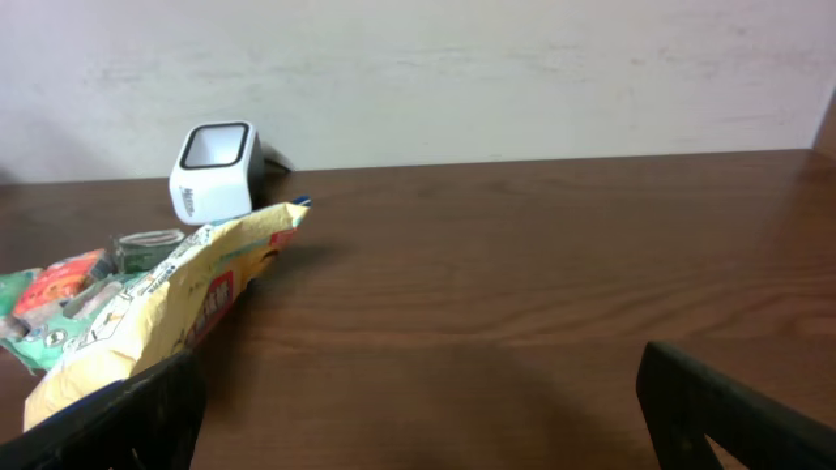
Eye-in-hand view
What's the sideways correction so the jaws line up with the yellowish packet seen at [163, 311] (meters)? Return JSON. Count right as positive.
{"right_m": -0.146}
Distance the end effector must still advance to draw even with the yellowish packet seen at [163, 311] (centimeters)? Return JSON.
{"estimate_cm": 13.0}
